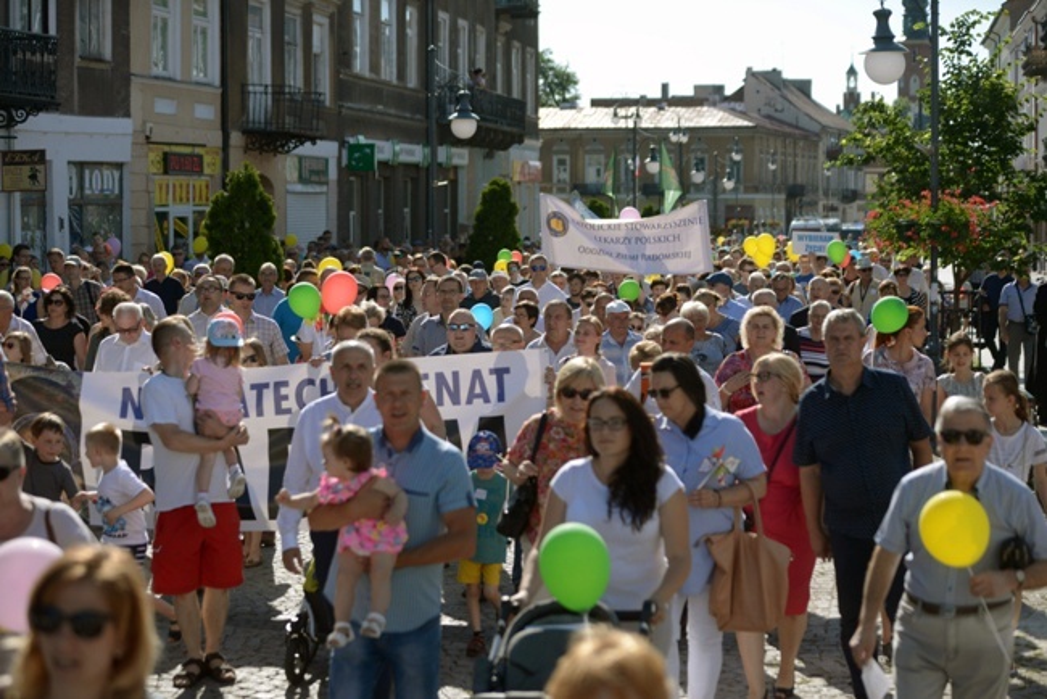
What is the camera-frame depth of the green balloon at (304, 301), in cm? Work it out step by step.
Edge pixels: (304, 281), (304, 320)
Real size across the line of sight ≈ 28.4 cm
Size in pixels = 320 − 281 = 39 px
Focal length ≈ 1900 px
Depth = focal length × real size ÷ size in pixels = 1900 × 28.4 ÷ 39 = 1383.6 cm
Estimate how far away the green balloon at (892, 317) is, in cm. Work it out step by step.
Edge pixels: (870, 315), (909, 315)
Real size across the line of sight ≈ 24.1 cm
Size in pixels = 909 − 870 = 39 px
Depth = focal length × real size ÷ size in pixels = 1900 × 24.1 ÷ 39 = 1174.1 cm
